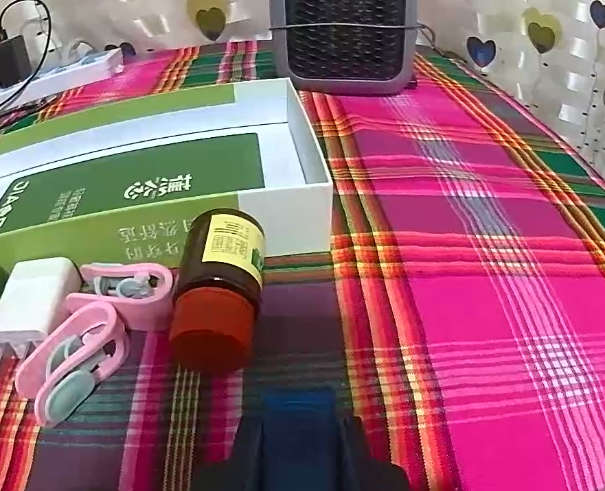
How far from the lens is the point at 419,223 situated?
0.203 m

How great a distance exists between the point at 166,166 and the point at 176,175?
1.5cm

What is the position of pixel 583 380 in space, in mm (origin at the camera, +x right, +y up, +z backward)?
(109, -47, -131)

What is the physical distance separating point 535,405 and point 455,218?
0.108m

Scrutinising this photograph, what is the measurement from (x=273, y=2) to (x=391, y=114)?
5.21 inches

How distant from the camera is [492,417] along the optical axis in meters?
0.122

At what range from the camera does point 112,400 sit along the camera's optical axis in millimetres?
130

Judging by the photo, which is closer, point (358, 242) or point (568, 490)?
point (568, 490)

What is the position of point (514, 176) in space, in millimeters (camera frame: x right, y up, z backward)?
(135, 49, -247)

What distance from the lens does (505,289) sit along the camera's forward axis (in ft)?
0.551

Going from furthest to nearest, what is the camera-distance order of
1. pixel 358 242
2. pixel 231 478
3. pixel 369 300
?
pixel 358 242 > pixel 369 300 > pixel 231 478

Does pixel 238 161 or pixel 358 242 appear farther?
pixel 238 161

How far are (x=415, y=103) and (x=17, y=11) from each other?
56.8 centimetres

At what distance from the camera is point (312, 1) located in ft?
0.967

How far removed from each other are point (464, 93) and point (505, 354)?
0.315 meters

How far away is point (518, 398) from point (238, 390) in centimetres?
9.8

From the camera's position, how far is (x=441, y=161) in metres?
0.254

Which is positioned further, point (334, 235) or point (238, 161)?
point (238, 161)

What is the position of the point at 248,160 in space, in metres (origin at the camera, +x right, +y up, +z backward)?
(-0.032, 0.052, -0.250)

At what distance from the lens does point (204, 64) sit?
456 millimetres

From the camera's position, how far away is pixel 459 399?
0.128 metres

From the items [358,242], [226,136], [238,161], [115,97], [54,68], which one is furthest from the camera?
[54,68]

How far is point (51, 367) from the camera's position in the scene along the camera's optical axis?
0.126 metres
